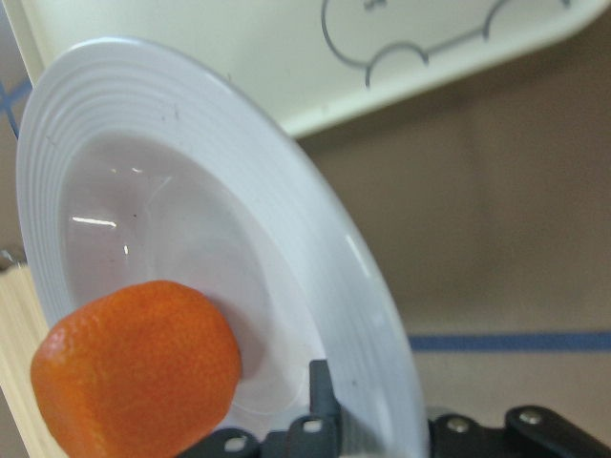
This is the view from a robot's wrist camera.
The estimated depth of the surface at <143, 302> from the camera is 16.4 centimetres.
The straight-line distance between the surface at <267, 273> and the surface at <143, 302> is 4.7 centimetres.
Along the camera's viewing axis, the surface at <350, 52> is 21.4 centimetres out.
